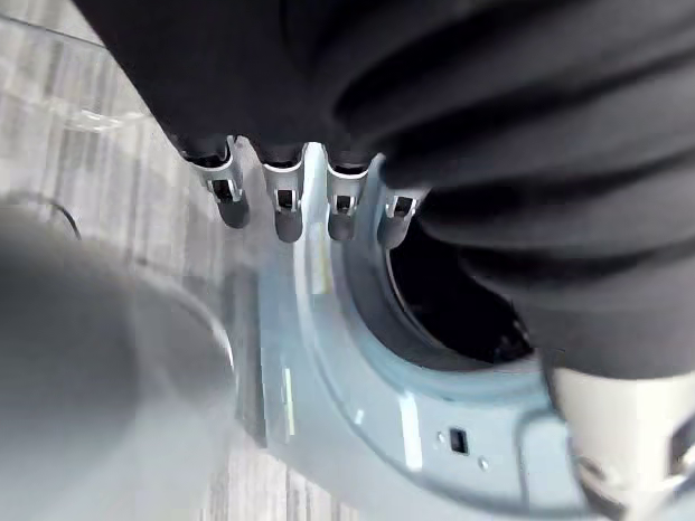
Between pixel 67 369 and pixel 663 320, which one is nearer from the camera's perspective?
pixel 663 320

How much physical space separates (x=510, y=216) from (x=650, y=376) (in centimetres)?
7.6

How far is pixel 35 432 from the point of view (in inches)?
4.43

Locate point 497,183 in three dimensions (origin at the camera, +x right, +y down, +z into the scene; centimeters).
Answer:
(2.7, -1.4, 6.1)

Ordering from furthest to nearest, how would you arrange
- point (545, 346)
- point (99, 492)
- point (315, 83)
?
1. point (99, 492)
2. point (545, 346)
3. point (315, 83)

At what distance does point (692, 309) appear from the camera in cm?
7.4

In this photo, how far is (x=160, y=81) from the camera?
0.076 metres

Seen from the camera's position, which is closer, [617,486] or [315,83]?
[315,83]

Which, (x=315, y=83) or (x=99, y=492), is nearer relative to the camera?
(x=315, y=83)

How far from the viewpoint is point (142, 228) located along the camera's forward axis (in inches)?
25.64

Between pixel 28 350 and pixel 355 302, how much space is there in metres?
0.308

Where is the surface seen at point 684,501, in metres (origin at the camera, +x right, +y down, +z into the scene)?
(0.136, 0.097, 0.127)

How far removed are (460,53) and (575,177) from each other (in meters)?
0.025

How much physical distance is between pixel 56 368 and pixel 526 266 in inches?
6.30

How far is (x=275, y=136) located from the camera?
9.0 cm

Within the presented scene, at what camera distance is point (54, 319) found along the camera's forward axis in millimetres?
136

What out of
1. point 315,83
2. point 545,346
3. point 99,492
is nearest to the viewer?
point 315,83

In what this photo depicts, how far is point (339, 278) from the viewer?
0.414m

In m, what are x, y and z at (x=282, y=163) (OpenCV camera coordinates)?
(-0.025, -0.038, 0.135)

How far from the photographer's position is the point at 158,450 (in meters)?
0.173

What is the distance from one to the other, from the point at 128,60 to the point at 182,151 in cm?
4.5

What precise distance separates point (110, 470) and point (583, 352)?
18.3 cm

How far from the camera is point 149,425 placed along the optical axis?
0.547ft
